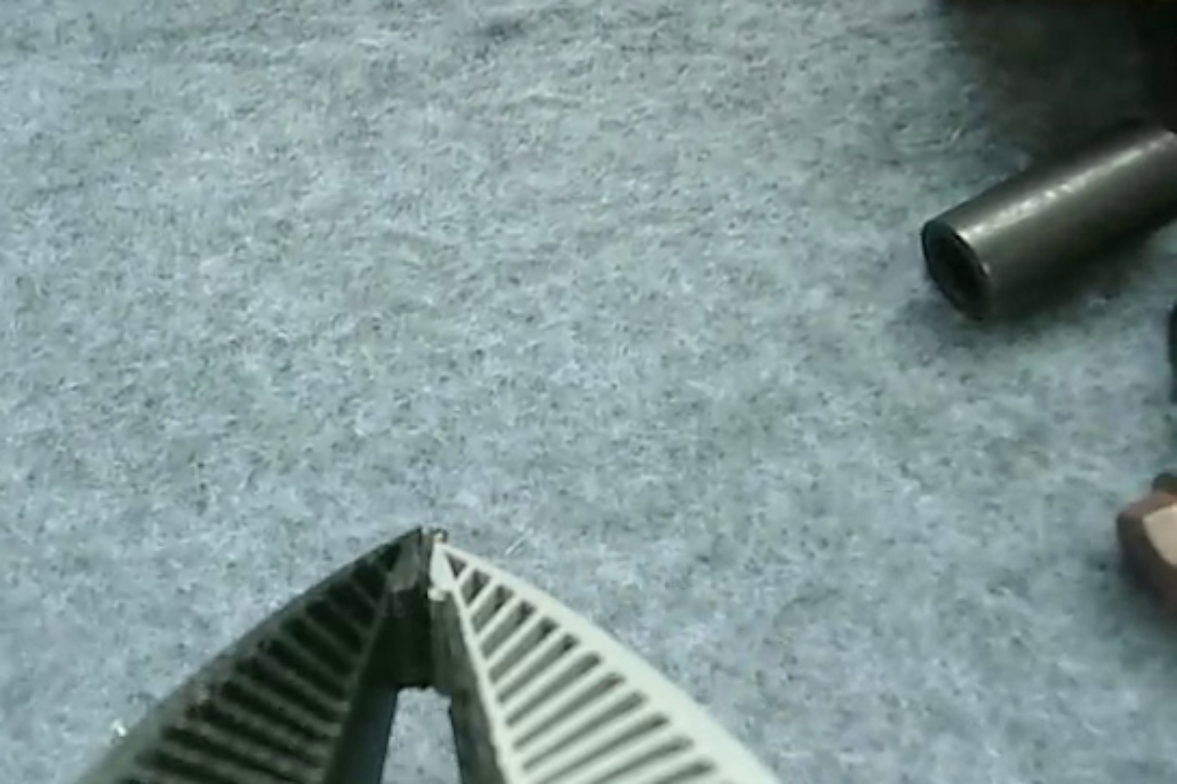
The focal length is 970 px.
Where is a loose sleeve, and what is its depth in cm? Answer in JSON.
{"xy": [1059, 214], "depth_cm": 14.5}
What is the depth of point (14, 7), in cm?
22.0
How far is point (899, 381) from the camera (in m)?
0.158
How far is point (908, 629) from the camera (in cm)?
14.8
